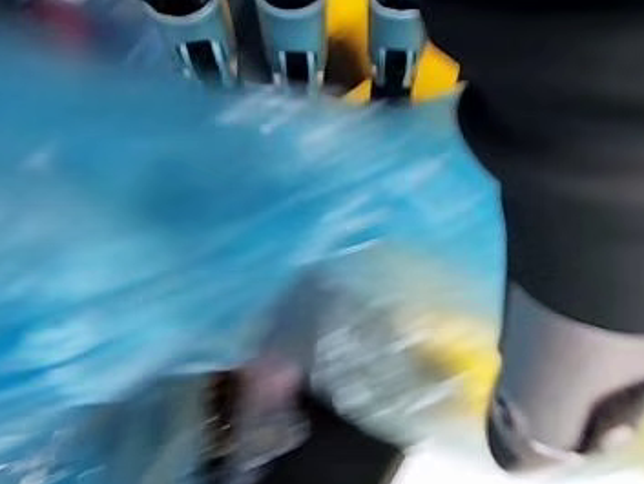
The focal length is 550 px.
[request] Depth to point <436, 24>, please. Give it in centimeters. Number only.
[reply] 5.1
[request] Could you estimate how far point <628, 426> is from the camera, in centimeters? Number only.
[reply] 9.9
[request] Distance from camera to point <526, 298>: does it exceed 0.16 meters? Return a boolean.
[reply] False
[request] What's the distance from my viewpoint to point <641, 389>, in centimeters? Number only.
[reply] 9.2
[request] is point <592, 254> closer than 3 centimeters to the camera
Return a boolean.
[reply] False
